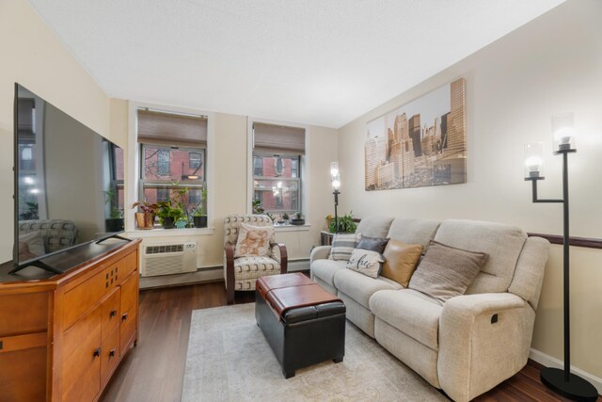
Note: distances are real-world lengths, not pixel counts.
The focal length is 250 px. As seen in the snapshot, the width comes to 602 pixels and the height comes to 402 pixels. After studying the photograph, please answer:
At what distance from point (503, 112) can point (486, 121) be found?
0.45 feet

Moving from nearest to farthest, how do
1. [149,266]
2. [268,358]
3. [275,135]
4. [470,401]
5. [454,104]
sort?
1. [470,401]
2. [268,358]
3. [454,104]
4. [149,266]
5. [275,135]

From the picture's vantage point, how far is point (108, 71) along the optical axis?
2598 mm

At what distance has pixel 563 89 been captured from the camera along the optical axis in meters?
1.75

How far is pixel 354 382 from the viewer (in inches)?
65.1

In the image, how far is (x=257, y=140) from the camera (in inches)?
159

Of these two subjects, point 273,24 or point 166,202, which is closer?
point 273,24

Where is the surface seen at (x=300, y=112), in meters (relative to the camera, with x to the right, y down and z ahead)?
(-0.01, -1.36, 3.80)

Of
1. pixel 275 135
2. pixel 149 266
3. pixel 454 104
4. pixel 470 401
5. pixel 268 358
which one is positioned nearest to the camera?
pixel 470 401

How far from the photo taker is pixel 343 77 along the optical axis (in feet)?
9.06

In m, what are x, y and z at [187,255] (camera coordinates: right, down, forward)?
(-1.58, 0.76, 3.43)

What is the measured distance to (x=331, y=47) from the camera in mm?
2217

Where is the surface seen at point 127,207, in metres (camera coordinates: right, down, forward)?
(-2.35, 0.09, 3.33)

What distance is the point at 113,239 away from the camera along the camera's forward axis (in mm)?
2230

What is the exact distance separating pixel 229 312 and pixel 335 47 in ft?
9.40

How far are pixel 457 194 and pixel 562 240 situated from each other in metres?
0.86

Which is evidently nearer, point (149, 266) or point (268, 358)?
point (268, 358)

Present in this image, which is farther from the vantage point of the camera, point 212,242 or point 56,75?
point 212,242

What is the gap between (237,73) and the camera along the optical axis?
267cm

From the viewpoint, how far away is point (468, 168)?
93.0 inches

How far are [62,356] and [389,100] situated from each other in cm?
373

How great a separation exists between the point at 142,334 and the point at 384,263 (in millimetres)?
2362

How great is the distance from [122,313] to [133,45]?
2244 mm
